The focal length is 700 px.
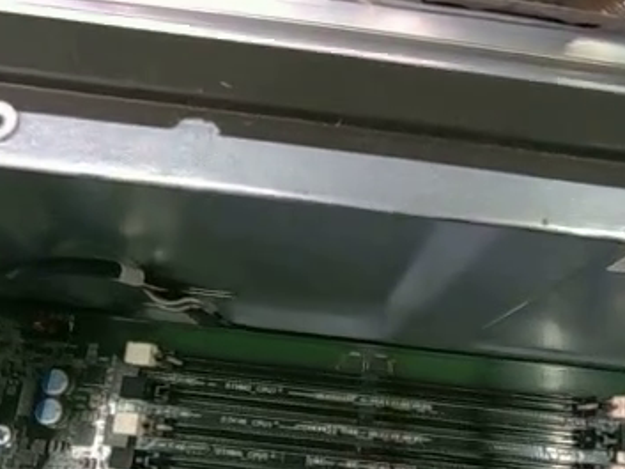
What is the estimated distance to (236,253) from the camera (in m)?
0.161

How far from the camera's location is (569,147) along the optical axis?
8.4cm

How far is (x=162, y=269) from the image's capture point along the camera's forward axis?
185mm

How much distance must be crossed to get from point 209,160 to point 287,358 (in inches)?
5.92

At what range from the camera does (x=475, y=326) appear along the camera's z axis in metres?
0.192

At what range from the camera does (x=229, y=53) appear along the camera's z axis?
0.279ft

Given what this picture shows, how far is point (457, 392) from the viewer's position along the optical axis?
22.2 cm

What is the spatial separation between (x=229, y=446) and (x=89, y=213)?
0.334ft

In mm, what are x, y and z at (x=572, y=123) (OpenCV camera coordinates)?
(31, -13, 85)

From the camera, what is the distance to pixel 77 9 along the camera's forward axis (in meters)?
0.273

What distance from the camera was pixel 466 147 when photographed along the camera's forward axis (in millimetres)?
85

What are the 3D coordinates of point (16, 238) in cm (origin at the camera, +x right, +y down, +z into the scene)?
(-6.7, 0.1, 16.2)

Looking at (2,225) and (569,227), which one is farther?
(2,225)

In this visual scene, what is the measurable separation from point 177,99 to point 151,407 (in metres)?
0.144

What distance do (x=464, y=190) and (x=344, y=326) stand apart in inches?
5.28

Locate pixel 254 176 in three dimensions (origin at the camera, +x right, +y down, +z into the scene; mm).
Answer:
(-7, -7, 82)

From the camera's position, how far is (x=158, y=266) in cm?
18.1

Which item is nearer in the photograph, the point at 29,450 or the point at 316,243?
the point at 316,243

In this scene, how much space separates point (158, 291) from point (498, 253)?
105mm

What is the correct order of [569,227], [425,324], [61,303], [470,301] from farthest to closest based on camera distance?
1. [61,303]
2. [425,324]
3. [470,301]
4. [569,227]

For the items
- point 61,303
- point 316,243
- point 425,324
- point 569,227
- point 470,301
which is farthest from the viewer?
point 61,303

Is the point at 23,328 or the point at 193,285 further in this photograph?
the point at 23,328

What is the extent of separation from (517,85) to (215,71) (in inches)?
1.42
